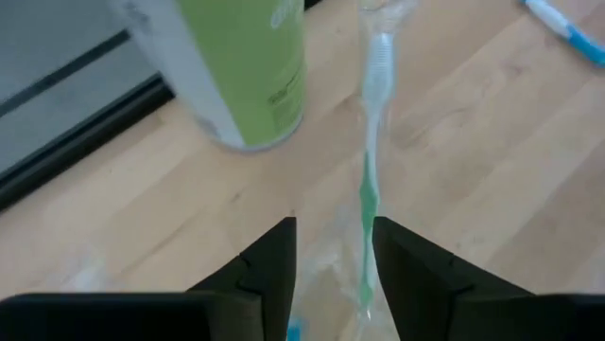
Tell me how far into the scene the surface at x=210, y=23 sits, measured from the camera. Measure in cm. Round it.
14

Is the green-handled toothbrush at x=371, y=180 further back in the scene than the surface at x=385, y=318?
yes

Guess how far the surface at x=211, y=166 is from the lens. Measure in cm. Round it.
28

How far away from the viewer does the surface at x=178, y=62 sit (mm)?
169

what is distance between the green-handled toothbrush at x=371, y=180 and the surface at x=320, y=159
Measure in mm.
49

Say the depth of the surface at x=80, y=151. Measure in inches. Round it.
11

